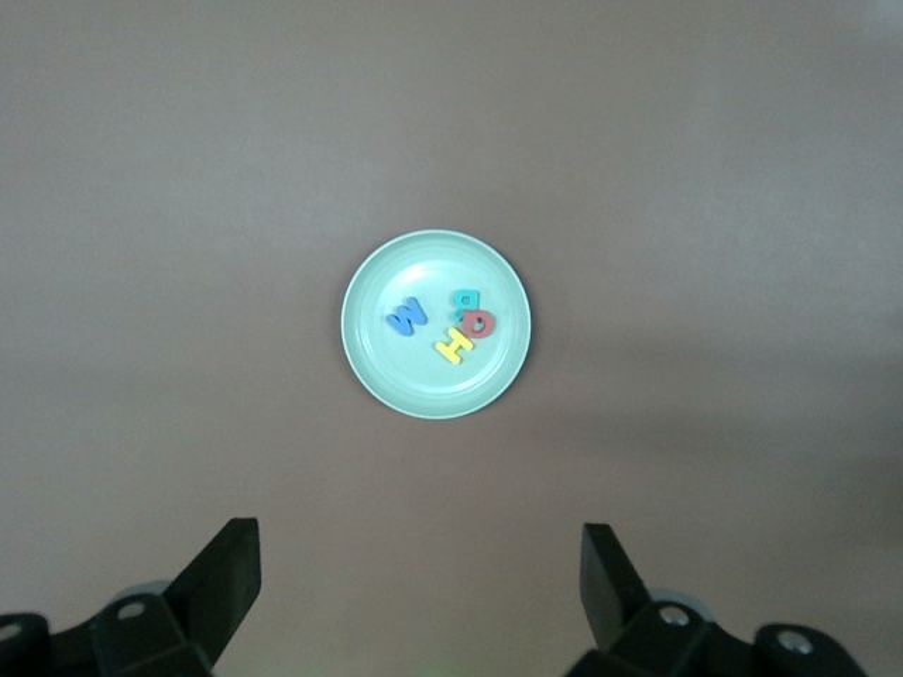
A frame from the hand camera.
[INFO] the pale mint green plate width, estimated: 198 mm.
